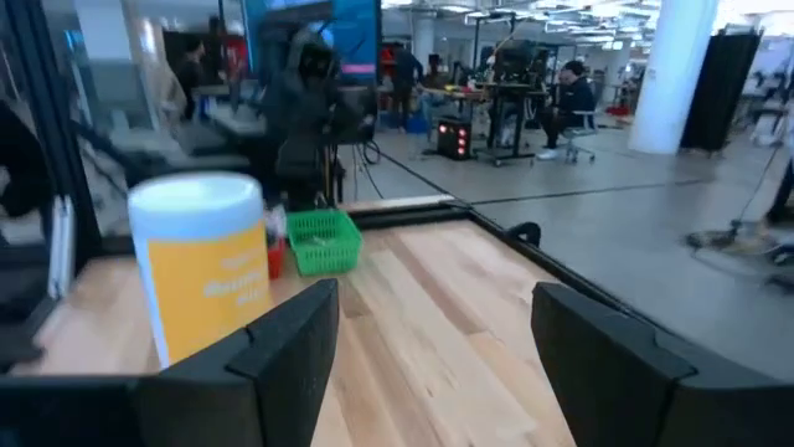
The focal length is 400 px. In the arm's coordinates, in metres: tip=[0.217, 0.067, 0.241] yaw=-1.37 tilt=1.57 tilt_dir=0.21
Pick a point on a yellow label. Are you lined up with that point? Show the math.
Yellow label: pixel (204, 268)
Where the gripper would land if lowered straight down: below the picture
Error right in the picture ≈ -0.171 m
Error up in the picture ≈ 0.203 m
Picture right, in the arm's axes = (cos(yaw), sin(yaw)) = (cos(-1.37), sin(-1.37)) = (0.199, -0.980)
Picture up, in the arm's axes = (-sin(yaw), cos(yaw)) = (0.980, 0.199)
Move = error right × picture right + error up × picture up = -0.171 × (0.199, -0.980) + 0.203 × (0.980, 0.199) = (0.165, 0.208) m
Target = tip + move = (0.217, 0.067) + (0.165, 0.208) = (0.382, 0.275) m
Distance to move = √(0.165² + 0.208²) = 0.265 m
Lined up (within 0.02 m)? 0.265 ≥ 0.02, so no
